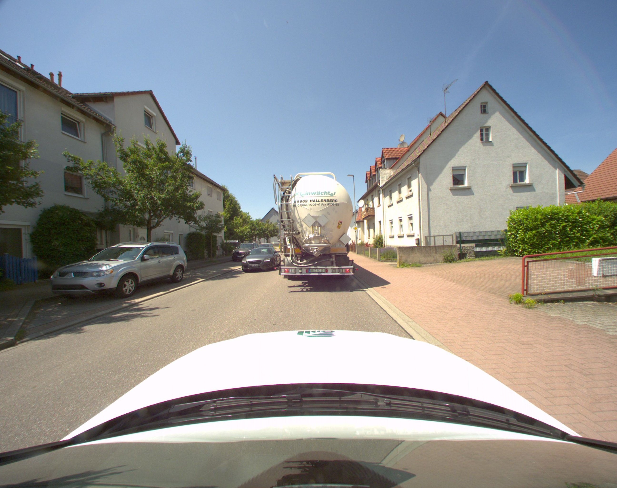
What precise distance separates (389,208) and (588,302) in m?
18.4

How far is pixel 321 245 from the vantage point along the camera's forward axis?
268 inches

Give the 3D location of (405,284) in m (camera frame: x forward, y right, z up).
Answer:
(7.58, 3.06, -1.36)

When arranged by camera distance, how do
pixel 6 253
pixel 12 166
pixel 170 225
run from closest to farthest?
1. pixel 12 166
2. pixel 6 253
3. pixel 170 225

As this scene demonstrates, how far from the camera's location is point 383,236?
2455 centimetres

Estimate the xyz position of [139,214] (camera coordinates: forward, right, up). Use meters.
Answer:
(9.89, -7.42, 1.18)

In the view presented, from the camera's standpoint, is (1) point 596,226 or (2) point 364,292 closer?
(2) point 364,292

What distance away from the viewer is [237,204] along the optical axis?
53.7 m

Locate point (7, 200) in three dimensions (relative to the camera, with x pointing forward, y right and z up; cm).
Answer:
(496, -656, 89)

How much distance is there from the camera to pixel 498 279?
702cm

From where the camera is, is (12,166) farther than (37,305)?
No

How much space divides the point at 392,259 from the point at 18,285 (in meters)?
17.8

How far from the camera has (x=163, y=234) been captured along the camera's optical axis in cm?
1691

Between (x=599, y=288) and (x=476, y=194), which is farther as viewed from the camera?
(x=476, y=194)

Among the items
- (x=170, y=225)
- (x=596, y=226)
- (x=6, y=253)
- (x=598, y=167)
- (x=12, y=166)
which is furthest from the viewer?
(x=598, y=167)

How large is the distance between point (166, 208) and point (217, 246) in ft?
49.4

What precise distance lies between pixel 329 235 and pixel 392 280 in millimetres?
3175

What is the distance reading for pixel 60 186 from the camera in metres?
10.7

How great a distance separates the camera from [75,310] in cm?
571

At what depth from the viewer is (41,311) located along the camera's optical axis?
564 cm

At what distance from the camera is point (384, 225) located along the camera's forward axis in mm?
24127

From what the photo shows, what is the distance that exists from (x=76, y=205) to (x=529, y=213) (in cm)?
2160

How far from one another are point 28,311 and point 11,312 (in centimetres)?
30
